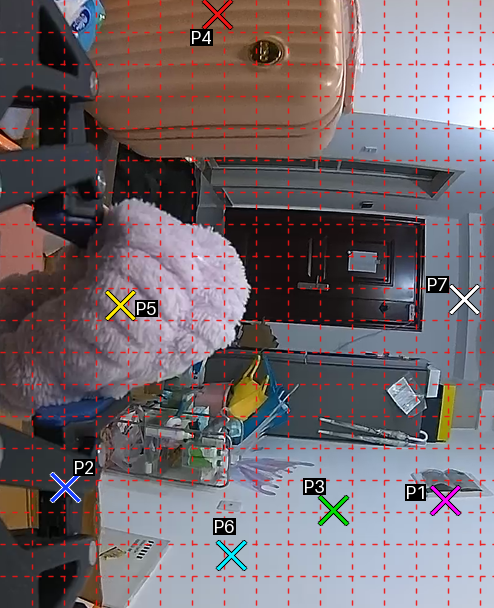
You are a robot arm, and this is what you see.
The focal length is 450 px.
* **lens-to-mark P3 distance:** 1.68 m
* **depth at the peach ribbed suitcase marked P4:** 0.32 m
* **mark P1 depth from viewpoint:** 1.75 m
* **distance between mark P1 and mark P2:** 2.08 m
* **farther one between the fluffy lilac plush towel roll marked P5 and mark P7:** mark P7
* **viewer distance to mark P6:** 1.28 m
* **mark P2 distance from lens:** 0.08 m
